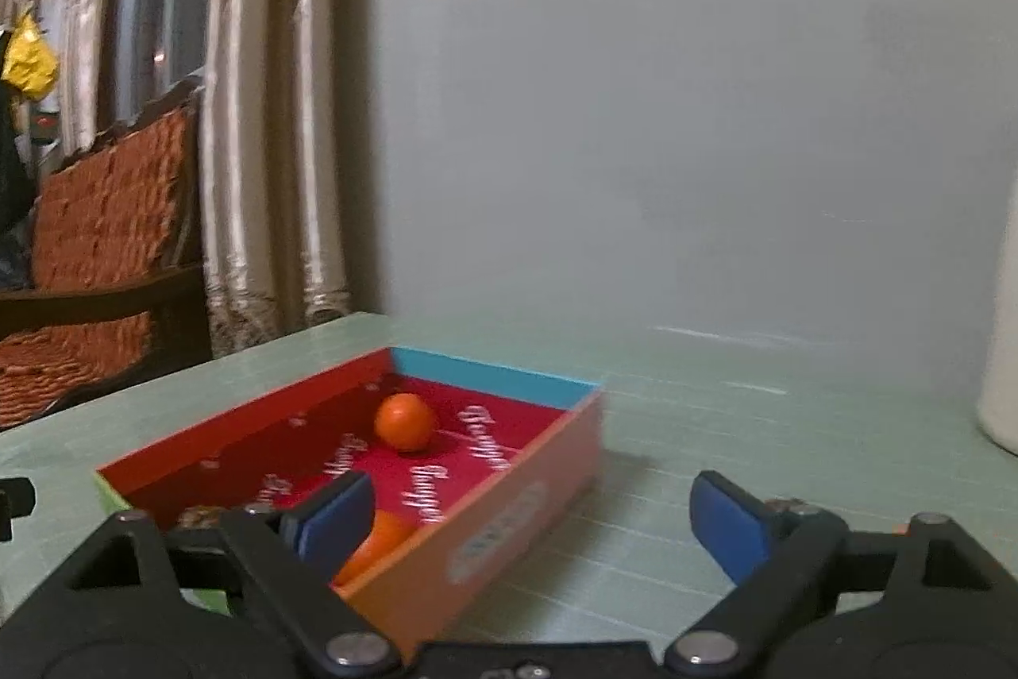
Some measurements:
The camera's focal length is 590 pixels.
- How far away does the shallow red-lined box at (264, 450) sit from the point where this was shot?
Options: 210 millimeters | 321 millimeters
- 321 millimeters
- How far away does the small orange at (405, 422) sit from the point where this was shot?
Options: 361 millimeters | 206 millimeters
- 361 millimeters
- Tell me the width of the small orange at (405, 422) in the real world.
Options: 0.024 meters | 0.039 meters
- 0.039 meters
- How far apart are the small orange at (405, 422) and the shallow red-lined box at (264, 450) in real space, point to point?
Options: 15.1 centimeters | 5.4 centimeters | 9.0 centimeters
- 9.0 centimeters
